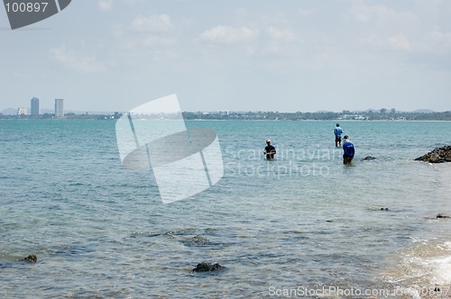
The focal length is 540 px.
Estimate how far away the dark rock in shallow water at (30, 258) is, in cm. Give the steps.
Edge pixels: (23, 258), (37, 260)
Physical span ≈ 35.1 cm
Span in pixels = √((37 - 23)² + (260 - 258)²) = 14 px
Depth = focal length × physical span / span in pixels = 540 × 35.1 / 14 = 1353.9 cm
